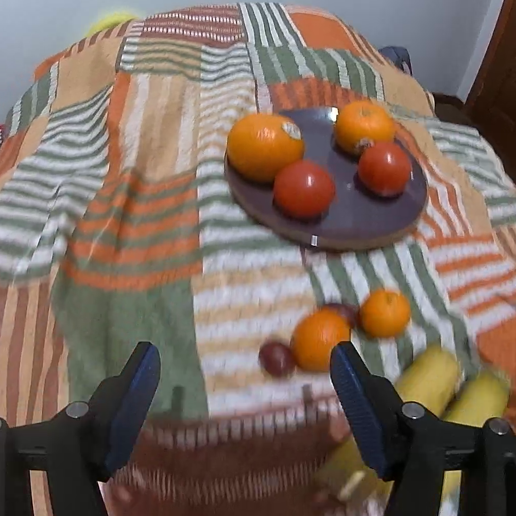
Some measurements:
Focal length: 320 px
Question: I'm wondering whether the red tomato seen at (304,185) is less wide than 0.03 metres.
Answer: no

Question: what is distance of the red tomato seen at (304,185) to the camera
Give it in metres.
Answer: I'd say 0.227 metres.

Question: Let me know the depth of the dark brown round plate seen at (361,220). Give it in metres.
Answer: Somewhere near 0.254 metres.

